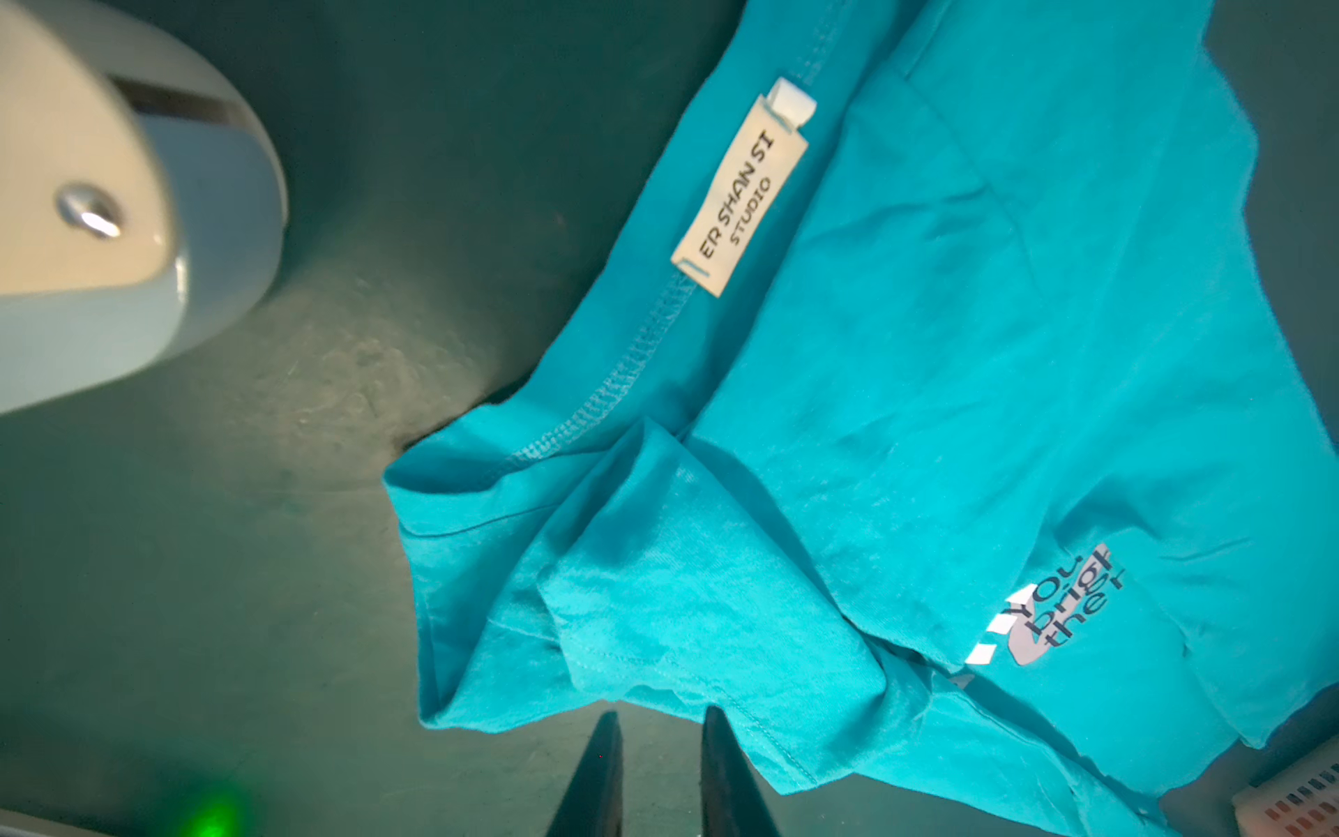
Input: Which half of the picture would contain the part of the teal t-shirt at (943, 364), left or right, after a flip that keeps the top and bottom edges where they are?
Output: left
Input: Swinging the camera to the left, is the teal t-shirt at (943, 364) lost from view earlier or later than the middle of the current shot?
Output: earlier
